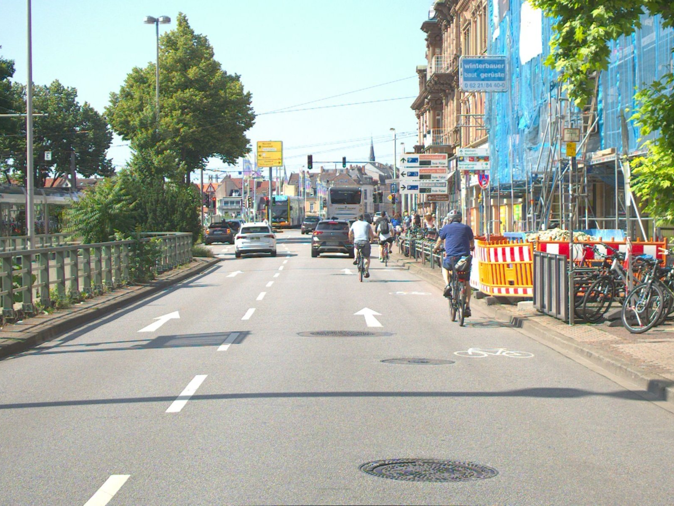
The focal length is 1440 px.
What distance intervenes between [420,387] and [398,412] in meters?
1.74

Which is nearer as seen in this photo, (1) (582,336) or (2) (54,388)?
(2) (54,388)

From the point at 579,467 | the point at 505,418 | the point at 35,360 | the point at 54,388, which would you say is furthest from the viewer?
the point at 35,360

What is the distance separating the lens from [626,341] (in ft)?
57.6

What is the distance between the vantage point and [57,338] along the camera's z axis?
68.5 ft

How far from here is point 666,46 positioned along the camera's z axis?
25.6 metres

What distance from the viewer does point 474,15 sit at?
251 ft

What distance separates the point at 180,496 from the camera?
8.21m

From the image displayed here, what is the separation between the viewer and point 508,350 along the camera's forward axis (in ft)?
57.9

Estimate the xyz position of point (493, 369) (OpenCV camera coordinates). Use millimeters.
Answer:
(1669, 1224, 15329)

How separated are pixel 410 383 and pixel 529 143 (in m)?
30.5

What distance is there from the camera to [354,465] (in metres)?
9.16

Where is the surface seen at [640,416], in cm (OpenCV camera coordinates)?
(248, 132, 1173)

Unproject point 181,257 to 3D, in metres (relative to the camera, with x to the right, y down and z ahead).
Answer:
(-4.92, 0.14, 45.78)

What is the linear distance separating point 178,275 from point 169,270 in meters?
0.43

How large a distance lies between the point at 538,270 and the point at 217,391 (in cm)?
1205

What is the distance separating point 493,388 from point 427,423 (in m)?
2.43

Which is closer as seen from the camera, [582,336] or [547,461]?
[547,461]

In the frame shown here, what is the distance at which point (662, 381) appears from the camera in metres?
13.4

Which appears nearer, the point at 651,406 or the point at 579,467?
the point at 579,467

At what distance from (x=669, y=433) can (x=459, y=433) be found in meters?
1.64

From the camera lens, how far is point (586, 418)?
11.5 m

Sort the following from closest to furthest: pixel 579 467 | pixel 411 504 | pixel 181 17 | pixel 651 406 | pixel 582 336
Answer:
1. pixel 411 504
2. pixel 579 467
3. pixel 651 406
4. pixel 582 336
5. pixel 181 17
